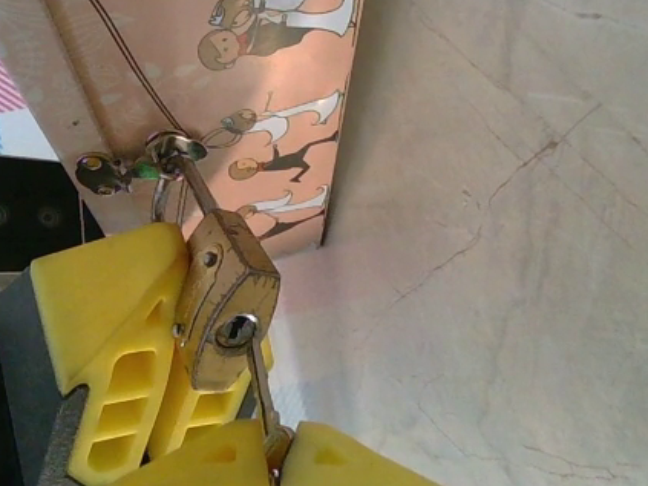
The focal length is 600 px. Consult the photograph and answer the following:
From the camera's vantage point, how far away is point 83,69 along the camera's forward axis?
0.123 metres

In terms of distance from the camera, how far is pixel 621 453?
0.376 feet

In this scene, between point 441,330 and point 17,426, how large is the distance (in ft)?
0.377

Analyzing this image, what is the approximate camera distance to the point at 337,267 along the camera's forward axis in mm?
266

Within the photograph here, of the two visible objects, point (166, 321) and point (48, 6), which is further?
point (166, 321)

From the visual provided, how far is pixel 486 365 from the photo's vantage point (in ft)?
0.513

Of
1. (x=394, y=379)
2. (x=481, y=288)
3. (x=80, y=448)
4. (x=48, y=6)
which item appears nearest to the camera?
(x=48, y=6)

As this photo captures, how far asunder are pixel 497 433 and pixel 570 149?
0.083 meters

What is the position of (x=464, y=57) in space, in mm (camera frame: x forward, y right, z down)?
(132, 30, -40)

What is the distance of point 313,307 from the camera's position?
33.2 centimetres

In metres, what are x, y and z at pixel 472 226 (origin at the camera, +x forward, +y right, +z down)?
(0.147, 0.035, -0.004)

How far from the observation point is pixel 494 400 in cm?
15.6

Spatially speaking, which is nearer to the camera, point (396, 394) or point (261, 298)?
point (261, 298)

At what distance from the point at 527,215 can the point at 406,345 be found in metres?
0.093

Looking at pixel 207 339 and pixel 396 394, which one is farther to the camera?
pixel 396 394

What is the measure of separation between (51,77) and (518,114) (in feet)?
0.309

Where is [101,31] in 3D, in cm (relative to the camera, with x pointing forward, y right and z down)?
(11.7, -4.5, -4.3)

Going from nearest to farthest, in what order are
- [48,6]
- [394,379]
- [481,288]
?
[48,6]
[481,288]
[394,379]

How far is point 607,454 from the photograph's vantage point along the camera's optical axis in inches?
4.67

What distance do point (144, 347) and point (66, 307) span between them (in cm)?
1.9

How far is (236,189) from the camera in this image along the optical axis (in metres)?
0.194

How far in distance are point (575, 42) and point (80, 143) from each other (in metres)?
0.106

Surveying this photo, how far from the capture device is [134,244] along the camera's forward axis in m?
0.130
